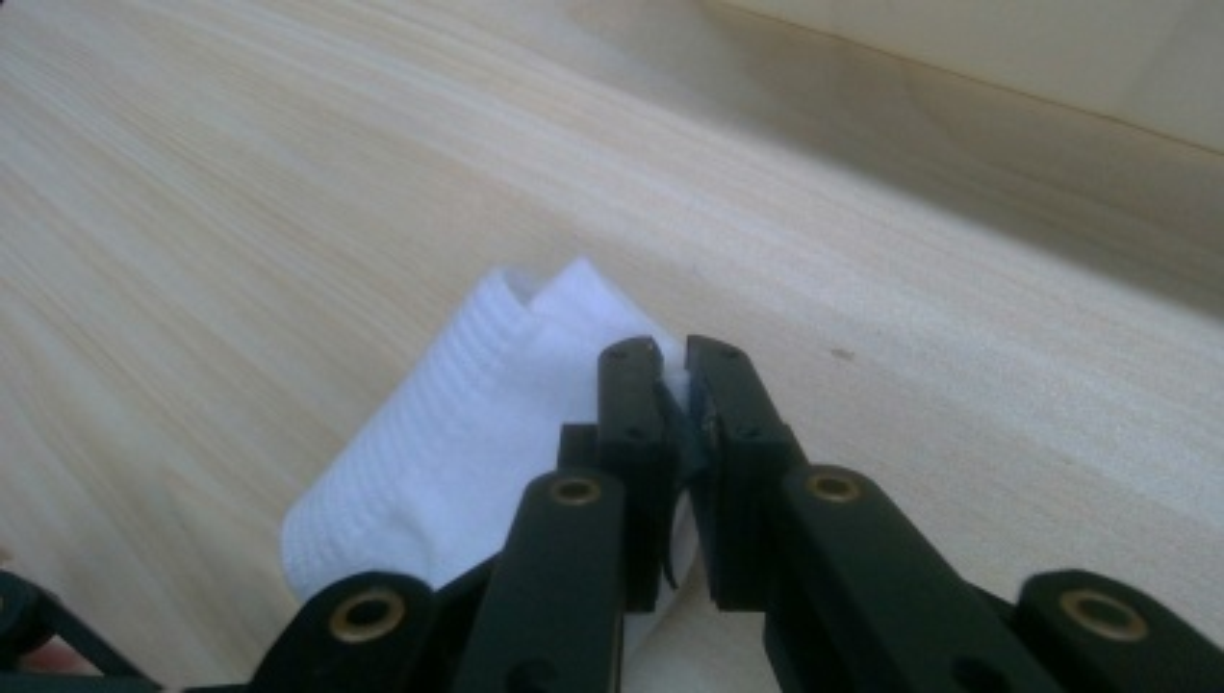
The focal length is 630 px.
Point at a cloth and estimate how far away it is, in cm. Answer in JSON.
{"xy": [466, 434], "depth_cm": 9.3}
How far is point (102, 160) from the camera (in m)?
0.234
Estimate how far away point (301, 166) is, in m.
0.199
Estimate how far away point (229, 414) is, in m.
0.187
